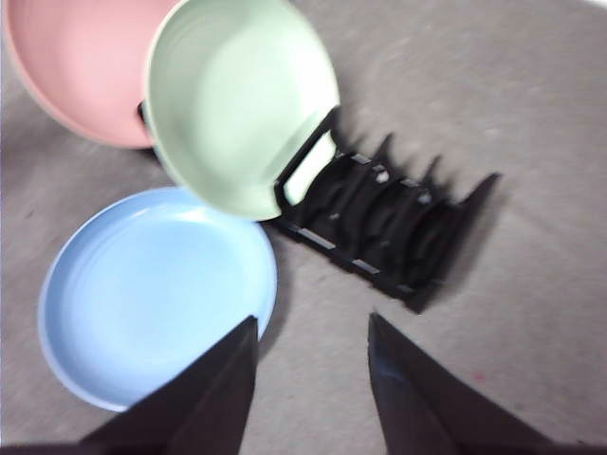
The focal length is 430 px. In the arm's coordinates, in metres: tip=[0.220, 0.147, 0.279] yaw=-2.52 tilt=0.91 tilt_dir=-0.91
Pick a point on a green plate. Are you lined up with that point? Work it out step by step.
Green plate: at (241, 82)
Where the gripper would land, going straight down: (326, 428)
Error right in the picture: about -0.074 m
Error up in the picture: about 0.286 m
Picture right, in the arm's axes = (cos(yaw), sin(yaw)) = (cos(-2.52), sin(-2.52)) = (-0.813, -0.582)
Picture up, in the arm's axes = (-sin(yaw), cos(yaw)) = (0.582, -0.813)
Move = error right * picture right + error up * picture up = -0.074 * (-0.813, -0.582) + 0.286 * (0.582, -0.813) = (0.227, -0.189) m
New position = tip + move = (0.220, 0.147) + (0.227, -0.189) = (0.447, -0.042) m
Length of the move = sqrt(0.227^2 + (-0.189)^2) = 0.295 m
Lined up (within 0.02 m)? 0.295 >= 0.02, so no
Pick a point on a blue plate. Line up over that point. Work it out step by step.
Blue plate: at (161, 274)
Where the gripper would land, going straight down: (326, 428)
Error right in the picture: about -0.150 m
Error up in the picture: about 0.127 m
Picture right, in the arm's axes = (cos(yaw), sin(yaw)) = (cos(-2.52), sin(-2.52)) = (-0.813, -0.582)
Picture up, in the arm's axes = (-sin(yaw), cos(yaw)) = (0.582, -0.813)
Move = error right * picture right + error up * picture up = -0.150 * (-0.813, -0.582) + 0.127 * (0.582, -0.813) = (0.196, -0.016) m
New position = tip + move = (0.220, 0.147) + (0.196, -0.016) = (0.416, 0.131) m
Length of the move = sqrt(0.196^2 + (-0.016)^2) = 0.197 m
Lined up already (within 0.02 m)? 0.197 >= 0.02, so no
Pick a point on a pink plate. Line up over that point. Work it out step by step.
Pink plate: at (79, 51)
Where the gripper would land, going straight down: (326, 428)
Error right in the picture: about -0.233 m
Error up in the picture: about 0.321 m
Picture right, in the arm's axes = (cos(yaw), sin(yaw)) = (cos(-2.52), sin(-2.52)) = (-0.813, -0.582)
Picture up, in the arm's axes = (-sin(yaw), cos(yaw)) = (0.582, -0.813)
Move = error right * picture right + error up * picture up = -0.233 * (-0.813, -0.582) + 0.321 * (0.582, -0.813) = (0.376, -0.125) m
New position = tip + move = (0.220, 0.147) + (0.376, -0.125) = (0.596, 0.022) m
Length of the move = sqrt(0.376^2 + (-0.125)^2) = 0.396 m
Lined up already (within 0.02 m)? 0.396 >= 0.02, so no
